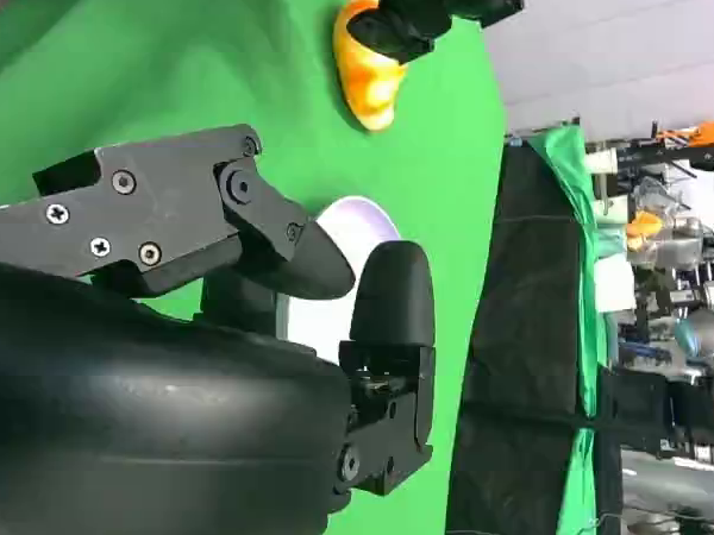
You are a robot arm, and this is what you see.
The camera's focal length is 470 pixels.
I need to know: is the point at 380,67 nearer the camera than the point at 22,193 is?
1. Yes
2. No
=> 2. No
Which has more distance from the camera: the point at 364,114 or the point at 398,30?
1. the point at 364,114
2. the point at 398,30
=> 1. the point at 364,114
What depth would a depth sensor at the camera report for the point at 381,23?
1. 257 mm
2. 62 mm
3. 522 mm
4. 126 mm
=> 1. 257 mm
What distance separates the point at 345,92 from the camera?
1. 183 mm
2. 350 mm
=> 2. 350 mm
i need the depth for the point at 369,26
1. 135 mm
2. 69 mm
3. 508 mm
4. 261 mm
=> 4. 261 mm
